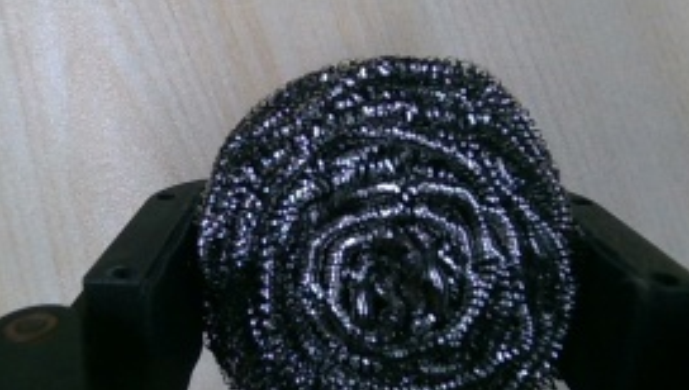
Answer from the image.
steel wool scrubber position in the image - (386, 254)
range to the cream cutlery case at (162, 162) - not in this picture
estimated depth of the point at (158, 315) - 7 cm
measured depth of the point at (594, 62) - 11 cm
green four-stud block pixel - can't see any green four-stud block
